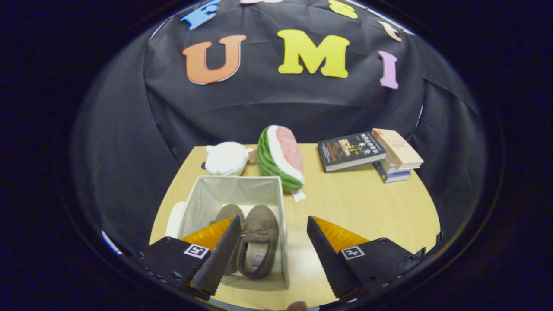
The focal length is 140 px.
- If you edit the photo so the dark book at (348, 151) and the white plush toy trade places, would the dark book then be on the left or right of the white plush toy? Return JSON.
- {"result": "left"}
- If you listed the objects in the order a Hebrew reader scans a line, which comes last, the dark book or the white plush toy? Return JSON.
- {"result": "the white plush toy"}
